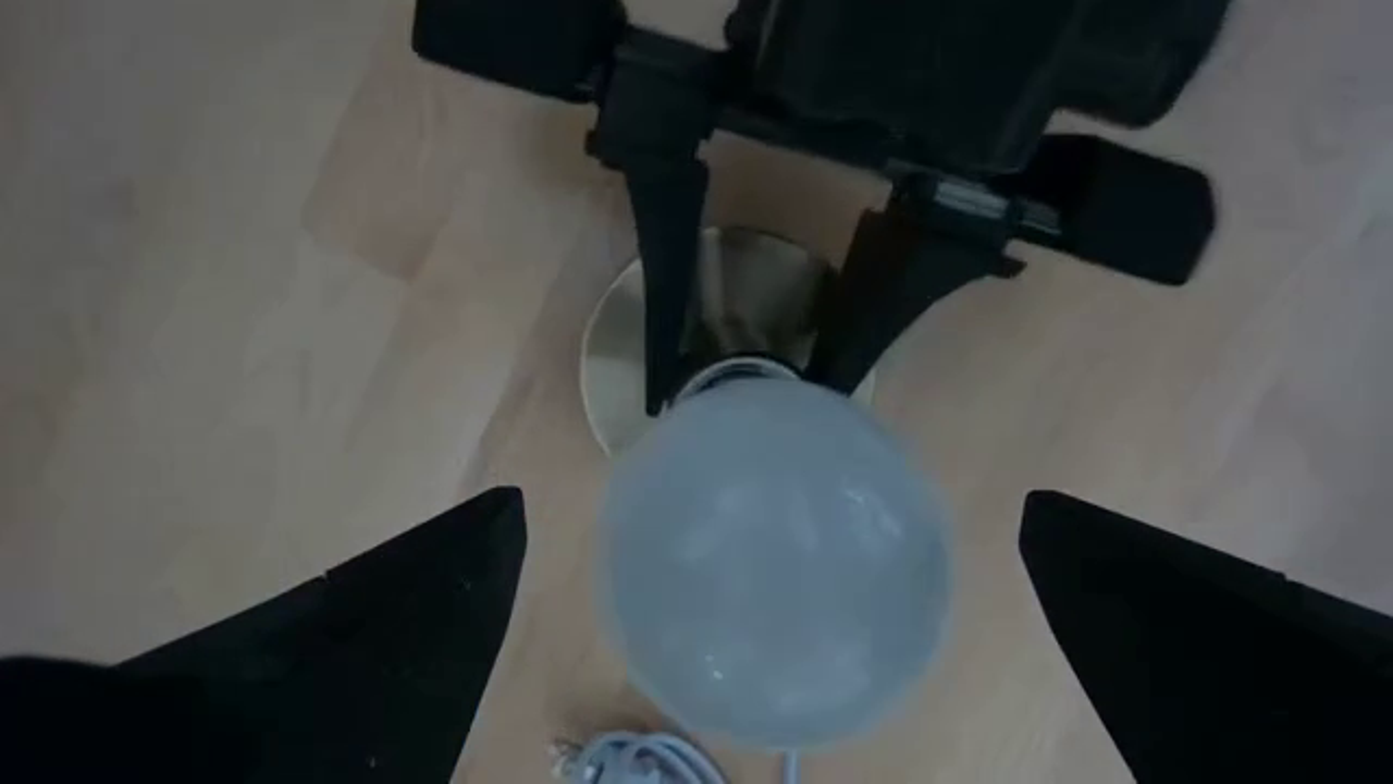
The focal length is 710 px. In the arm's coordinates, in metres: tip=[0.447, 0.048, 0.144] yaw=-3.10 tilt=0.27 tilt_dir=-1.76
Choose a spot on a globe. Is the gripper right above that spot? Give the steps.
Globe: pixel (775, 554)
Where the gripper would land: (770, 515)
Gap right in the image: about 0.000 m
Gap up in the image: about -0.005 m
Image right, in the arm's axes = (cos(yaw), sin(yaw)) = (cos(-3.10), sin(-3.10)) = (-0.999, -0.042)
Image up, in the arm's axes = (-sin(yaw), cos(yaw)) = (0.042, -0.999)
Move = gap right * image right + gap up * image up = 0.000 * (-0.999, -0.042) + (-0.005) * (0.042, -0.999) = (0.000, 0.005) m
Target = tip + move = (0.447, 0.048) + (0.000, 0.005) = (0.447, 0.053) m
Distance to move = sqrt(0.000^2 + 0.005^2) = 0.005 m
Lined up (within 0.02 m)? 0.005 < 0.02, so yes
